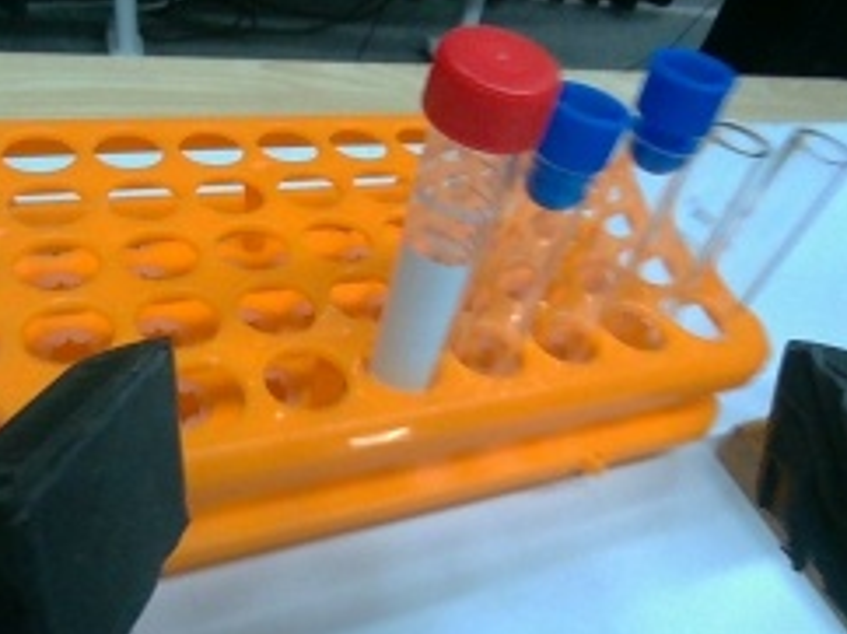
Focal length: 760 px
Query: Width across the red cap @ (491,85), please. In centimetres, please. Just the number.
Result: 2.0
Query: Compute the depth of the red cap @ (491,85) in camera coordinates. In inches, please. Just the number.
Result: 4.5
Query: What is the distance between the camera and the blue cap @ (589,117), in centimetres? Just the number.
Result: 13.4
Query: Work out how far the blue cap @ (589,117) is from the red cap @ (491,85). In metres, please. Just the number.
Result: 0.028
